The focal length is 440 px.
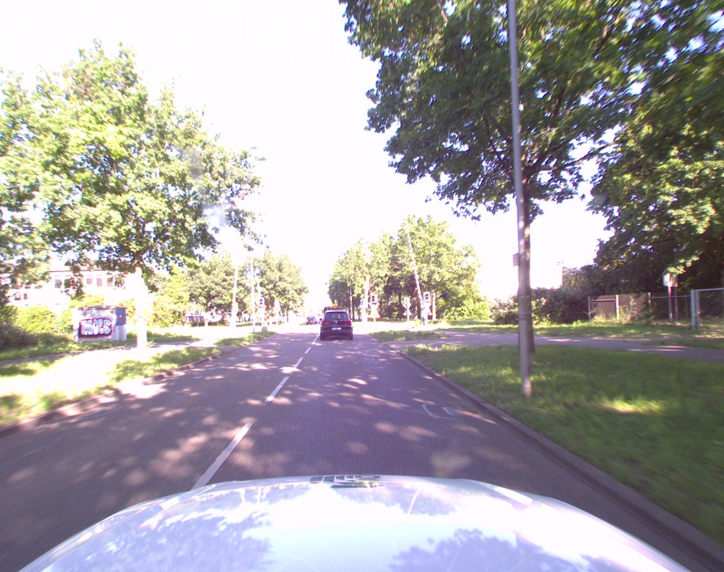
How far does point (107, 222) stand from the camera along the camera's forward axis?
1349 cm

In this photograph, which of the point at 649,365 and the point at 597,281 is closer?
the point at 649,365

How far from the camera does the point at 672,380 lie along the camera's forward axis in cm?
784

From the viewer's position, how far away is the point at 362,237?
55487 mm

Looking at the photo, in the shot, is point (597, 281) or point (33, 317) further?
point (33, 317)

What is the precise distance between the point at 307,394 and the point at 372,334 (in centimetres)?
2028

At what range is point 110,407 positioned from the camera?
25.1 feet

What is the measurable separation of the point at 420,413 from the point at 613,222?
1081 inches

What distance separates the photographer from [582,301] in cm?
2875

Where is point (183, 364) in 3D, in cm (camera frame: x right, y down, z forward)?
(-572, 247, 1348)

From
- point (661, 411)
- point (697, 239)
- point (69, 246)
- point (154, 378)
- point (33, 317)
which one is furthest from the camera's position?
point (33, 317)

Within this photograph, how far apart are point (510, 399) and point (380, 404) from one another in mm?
2004

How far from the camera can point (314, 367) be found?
39.9 feet

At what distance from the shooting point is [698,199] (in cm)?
2175

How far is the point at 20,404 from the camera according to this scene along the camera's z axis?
7.42 m

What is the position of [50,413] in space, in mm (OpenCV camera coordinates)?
(-5267, 2116, 6961)

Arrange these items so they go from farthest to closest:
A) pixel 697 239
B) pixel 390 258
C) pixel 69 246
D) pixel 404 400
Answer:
pixel 390 258, pixel 697 239, pixel 69 246, pixel 404 400

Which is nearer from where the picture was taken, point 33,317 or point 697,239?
point 697,239

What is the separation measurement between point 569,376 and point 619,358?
2.57 metres

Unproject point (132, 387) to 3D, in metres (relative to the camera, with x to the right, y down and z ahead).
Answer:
(-5.33, 2.32, 9.68)

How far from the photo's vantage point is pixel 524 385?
700 cm

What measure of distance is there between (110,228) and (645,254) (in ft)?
101

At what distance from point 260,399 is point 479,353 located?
7.01 m
